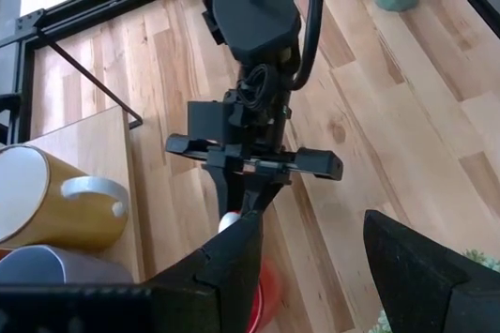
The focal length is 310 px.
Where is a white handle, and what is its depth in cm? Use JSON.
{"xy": [86, 184], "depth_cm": 26.5}
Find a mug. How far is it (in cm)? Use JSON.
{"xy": [57, 206], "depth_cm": 26.4}
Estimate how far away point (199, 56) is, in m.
0.50
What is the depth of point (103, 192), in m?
0.27
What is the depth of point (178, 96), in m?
0.48
